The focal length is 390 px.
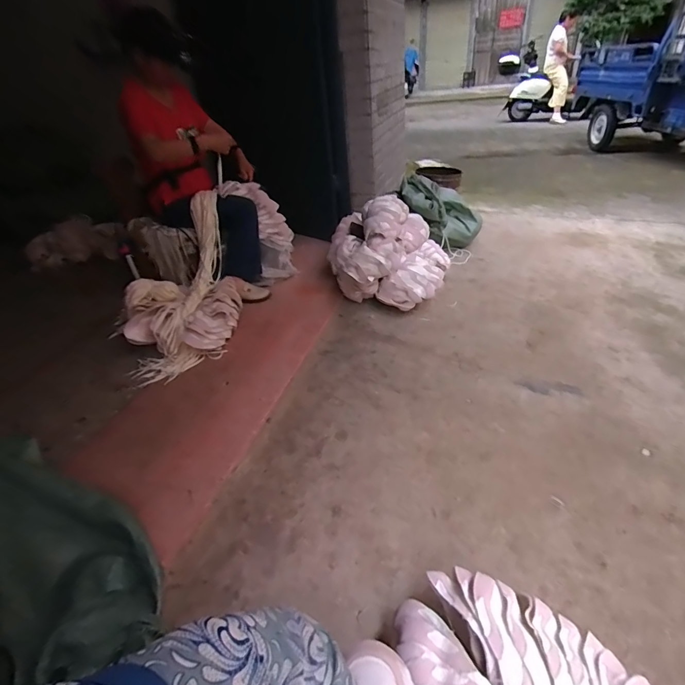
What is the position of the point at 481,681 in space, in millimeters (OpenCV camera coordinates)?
(217, 531, 617)

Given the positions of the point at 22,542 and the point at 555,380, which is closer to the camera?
the point at 22,542

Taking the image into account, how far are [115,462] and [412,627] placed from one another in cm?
96.5

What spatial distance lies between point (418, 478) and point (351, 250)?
3.478ft

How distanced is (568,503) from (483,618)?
478mm

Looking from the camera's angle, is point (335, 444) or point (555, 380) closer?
point (335, 444)

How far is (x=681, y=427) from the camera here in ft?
3.956

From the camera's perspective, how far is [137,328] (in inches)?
63.03

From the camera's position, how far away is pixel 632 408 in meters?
1.282

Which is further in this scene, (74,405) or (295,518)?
(74,405)

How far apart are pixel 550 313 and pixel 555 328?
0.127 meters

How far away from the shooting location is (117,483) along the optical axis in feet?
3.756

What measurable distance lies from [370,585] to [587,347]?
48.17 inches

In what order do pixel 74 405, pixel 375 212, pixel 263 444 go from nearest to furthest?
pixel 263 444, pixel 74 405, pixel 375 212

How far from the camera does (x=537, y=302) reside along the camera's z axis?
1.809 metres

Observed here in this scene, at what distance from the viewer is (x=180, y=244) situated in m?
1.789

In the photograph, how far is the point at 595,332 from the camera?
1.609m

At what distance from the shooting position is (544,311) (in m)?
1.724

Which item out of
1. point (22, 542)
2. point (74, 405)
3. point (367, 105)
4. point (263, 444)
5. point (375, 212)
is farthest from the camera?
point (367, 105)

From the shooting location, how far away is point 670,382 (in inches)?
54.25

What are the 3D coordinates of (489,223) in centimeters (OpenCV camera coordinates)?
(92.0, -74.6, 246.3)

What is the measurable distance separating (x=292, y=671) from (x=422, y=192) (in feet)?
7.264

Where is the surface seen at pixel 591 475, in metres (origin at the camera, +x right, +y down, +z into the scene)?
(0.672, 0.359, 1.062)
